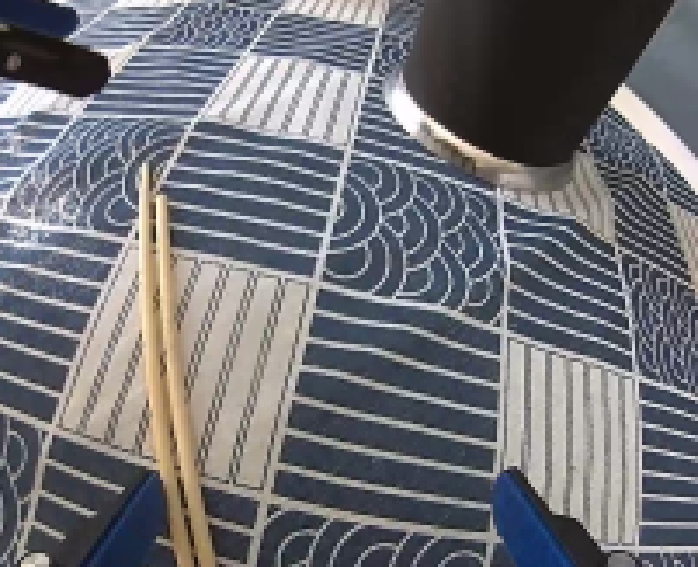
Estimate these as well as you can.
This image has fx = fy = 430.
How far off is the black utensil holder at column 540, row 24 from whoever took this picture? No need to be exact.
approx. 14 centimeters

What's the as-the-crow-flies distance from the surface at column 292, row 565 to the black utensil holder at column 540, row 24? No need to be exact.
approx. 21 centimeters

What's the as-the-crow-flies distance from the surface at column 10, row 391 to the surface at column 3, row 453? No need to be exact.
approx. 2 centimeters

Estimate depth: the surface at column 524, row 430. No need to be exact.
approx. 14 centimeters

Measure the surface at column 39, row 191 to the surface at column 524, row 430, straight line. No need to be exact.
approx. 23 centimeters

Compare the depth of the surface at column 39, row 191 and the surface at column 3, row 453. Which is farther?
the surface at column 39, row 191

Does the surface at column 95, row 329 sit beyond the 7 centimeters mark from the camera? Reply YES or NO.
YES

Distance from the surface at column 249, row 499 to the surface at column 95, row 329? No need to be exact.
approx. 8 centimeters

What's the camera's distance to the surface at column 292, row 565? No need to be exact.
approx. 10 centimeters

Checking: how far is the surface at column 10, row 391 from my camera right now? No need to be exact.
approx. 11 centimeters

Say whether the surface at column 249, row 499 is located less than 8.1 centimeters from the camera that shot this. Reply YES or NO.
NO

